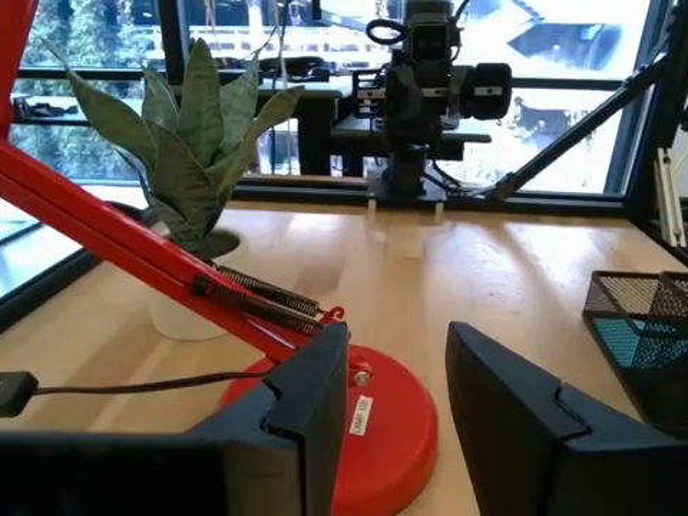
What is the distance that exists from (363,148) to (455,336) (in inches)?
39.43

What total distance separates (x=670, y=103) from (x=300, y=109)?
70.4 cm

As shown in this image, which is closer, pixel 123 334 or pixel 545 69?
pixel 123 334

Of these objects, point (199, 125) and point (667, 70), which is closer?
point (199, 125)

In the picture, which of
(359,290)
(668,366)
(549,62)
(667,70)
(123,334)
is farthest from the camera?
(549,62)

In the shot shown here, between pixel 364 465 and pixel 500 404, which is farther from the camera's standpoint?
pixel 364 465

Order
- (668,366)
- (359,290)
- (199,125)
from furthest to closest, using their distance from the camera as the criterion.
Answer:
1. (359,290)
2. (199,125)
3. (668,366)

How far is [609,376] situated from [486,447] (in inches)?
13.65

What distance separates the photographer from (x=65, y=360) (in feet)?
1.267

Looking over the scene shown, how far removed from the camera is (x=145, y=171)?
0.369 m

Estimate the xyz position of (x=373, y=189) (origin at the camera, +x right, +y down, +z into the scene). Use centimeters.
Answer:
(4.8, -11.1, 76.0)

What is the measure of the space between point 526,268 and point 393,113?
0.242 meters

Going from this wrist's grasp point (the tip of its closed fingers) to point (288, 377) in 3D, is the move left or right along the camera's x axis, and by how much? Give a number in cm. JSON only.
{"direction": "left", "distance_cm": 2.2}

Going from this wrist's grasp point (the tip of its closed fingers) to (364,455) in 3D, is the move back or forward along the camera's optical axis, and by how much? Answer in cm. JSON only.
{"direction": "forward", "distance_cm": 15.4}

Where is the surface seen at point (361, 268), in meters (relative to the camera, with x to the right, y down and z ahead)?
(0.021, 0.013, 0.546)

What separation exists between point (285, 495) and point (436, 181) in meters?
0.742

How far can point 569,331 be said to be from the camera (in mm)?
422

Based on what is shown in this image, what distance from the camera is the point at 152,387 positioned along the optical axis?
352 millimetres

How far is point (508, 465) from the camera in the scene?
2.79 inches

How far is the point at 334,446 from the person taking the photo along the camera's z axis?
0.274 feet

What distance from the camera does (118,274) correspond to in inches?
20.98

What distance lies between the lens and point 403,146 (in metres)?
0.703

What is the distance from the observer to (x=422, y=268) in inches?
21.47

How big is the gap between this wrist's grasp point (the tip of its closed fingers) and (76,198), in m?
0.175

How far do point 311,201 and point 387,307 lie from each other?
35.6 cm

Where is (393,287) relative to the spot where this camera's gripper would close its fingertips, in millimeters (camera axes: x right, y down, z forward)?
(41, 12, 395)

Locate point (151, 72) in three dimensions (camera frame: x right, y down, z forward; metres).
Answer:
(-0.164, -0.158, 0.399)
